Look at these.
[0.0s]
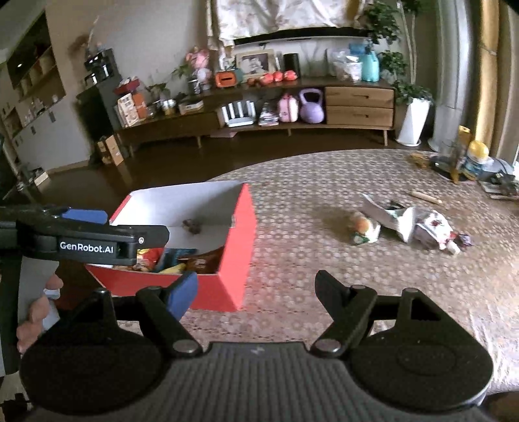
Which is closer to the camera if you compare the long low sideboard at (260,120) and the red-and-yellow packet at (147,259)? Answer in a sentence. Of the red-and-yellow packet at (147,259) and the long low sideboard at (260,120), the one nearer the lens is the red-and-yellow packet.
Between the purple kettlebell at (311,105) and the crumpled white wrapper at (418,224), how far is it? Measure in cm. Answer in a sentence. The purple kettlebell at (311,105) lies at a distance from the crumpled white wrapper at (418,224) of about 145.1 centimetres.
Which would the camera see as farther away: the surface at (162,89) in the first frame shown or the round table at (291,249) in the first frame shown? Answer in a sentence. Of the surface at (162,89) in the first frame shown and the round table at (291,249) in the first frame shown, the one with the larger depth is the surface at (162,89) in the first frame shown.
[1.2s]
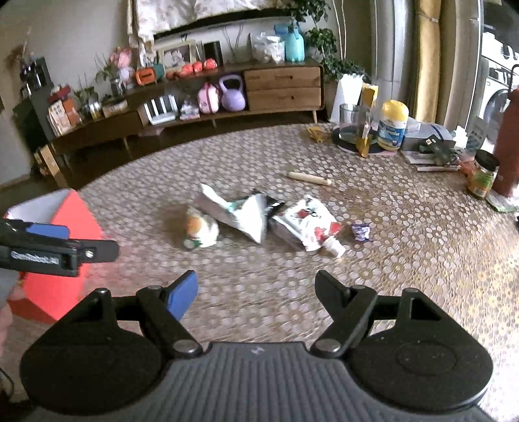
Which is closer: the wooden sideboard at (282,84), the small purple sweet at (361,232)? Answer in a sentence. Of the two, the wooden sideboard at (282,84) and the small purple sweet at (361,232), the one nearest the camera is the small purple sweet.
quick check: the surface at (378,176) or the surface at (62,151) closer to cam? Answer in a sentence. In the depth comparison of the surface at (378,176) and the surface at (62,151), the closer one is the surface at (378,176).
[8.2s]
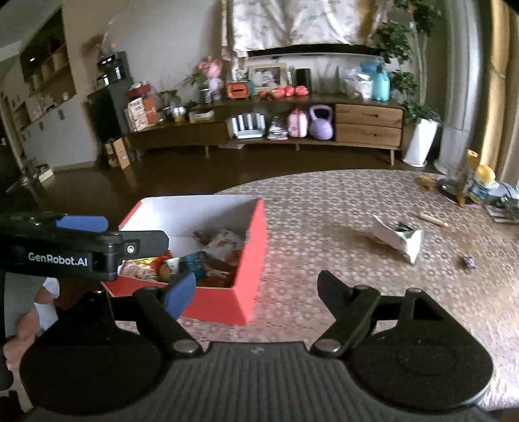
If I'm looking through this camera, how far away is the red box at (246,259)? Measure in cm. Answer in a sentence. The camera is separated from the red box at (246,259) by 34.8 centimetres.
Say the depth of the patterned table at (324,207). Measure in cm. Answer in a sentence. From where the picture was taken, the patterned table at (324,207) is about 57.1 centimetres away.
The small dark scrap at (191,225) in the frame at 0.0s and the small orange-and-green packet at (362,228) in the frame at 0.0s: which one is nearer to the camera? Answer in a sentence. Between the small orange-and-green packet at (362,228) in the frame at 0.0s and the small dark scrap at (191,225) in the frame at 0.0s, the nearer to the camera turns out to be the small orange-and-green packet.
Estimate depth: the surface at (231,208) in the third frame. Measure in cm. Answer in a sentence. In camera coordinates, the surface at (231,208) in the third frame has a depth of 47.6 centimetres.
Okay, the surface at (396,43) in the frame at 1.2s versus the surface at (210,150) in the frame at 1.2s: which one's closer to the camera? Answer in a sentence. Of the surface at (396,43) in the frame at 1.2s and the surface at (210,150) in the frame at 1.2s, the camera is closer to the surface at (210,150) in the frame at 1.2s.
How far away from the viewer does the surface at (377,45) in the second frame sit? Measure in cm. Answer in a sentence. In camera coordinates, the surface at (377,45) in the second frame has a depth of 115.8 centimetres.
